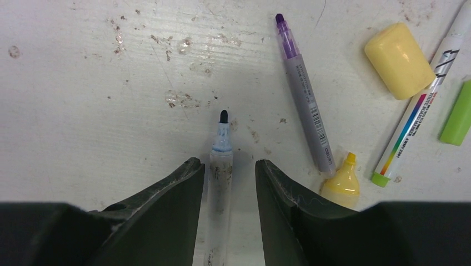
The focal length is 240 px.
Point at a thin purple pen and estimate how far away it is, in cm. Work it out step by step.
Position in the image: (302, 94)
Endpoints: (293, 99), (313, 92)
Apparent size = sqrt((313 - 293)**2 + (99 - 92)**2) = 21 px
Real size ~ 1.2 cm
Distance = focal length * real size / apparent size = 240 * 1.2 / 21 = 13.7 cm
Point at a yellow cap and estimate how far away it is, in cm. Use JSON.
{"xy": [399, 60], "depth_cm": 13.4}
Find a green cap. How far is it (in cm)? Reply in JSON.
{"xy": [458, 113], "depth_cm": 15.3}
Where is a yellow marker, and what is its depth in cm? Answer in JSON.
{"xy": [343, 180], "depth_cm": 15.5}
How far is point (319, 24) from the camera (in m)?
0.143
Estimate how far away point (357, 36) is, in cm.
14.5
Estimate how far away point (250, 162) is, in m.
0.162
